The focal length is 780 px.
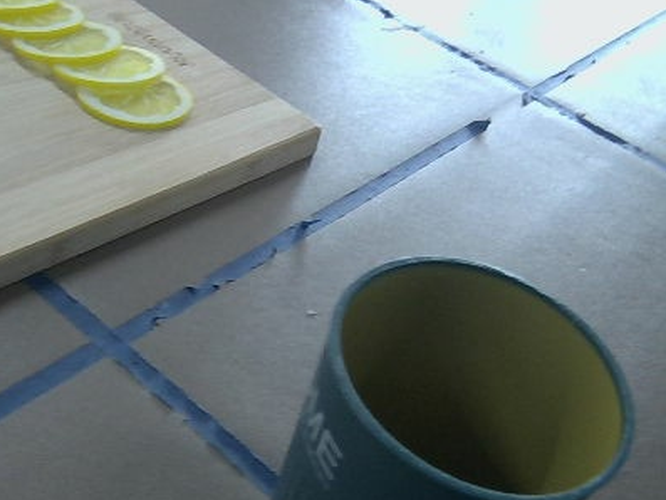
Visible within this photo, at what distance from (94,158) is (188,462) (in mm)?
167

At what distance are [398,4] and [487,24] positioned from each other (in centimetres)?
8.4

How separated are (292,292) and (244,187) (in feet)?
0.27

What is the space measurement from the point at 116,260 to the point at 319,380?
6.87 inches

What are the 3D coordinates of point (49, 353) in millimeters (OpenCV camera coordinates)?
(-108, 39, 290)

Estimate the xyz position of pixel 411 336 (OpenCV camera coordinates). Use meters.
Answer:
(0.024, 0.027, 0.240)

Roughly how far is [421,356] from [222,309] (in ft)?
0.39

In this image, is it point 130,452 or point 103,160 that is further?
point 103,160

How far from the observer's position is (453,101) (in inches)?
22.50

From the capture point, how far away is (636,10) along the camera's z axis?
2.865 feet

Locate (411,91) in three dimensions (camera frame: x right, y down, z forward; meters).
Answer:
(0.055, -0.111, 0.566)

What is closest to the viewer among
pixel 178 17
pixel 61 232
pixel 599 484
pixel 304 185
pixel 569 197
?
pixel 599 484

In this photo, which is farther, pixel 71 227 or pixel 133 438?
pixel 71 227

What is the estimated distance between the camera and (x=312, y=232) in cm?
39.9

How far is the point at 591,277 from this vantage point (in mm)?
435

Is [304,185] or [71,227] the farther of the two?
[304,185]

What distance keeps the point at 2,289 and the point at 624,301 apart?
313mm

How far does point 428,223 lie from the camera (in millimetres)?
435

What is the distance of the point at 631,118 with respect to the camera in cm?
63.3

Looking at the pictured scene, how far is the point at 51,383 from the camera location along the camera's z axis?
0.917 feet

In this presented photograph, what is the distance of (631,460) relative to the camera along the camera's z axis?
1.084 ft

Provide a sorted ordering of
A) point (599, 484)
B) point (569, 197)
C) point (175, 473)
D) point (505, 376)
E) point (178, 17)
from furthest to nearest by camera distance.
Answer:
point (178, 17) → point (569, 197) → point (175, 473) → point (505, 376) → point (599, 484)

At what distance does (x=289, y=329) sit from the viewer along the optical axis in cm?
33.7
